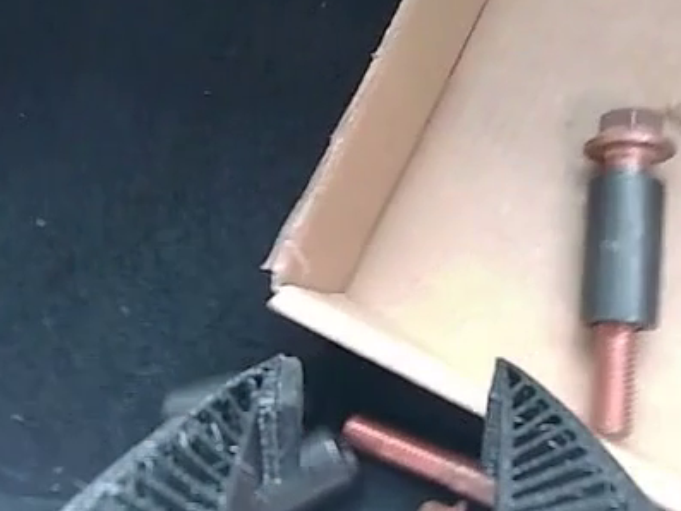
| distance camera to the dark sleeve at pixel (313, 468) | 20.3 centimetres |
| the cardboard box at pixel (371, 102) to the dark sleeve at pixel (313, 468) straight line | 9.5 centimetres |
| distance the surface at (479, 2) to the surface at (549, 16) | 1.9 centimetres |
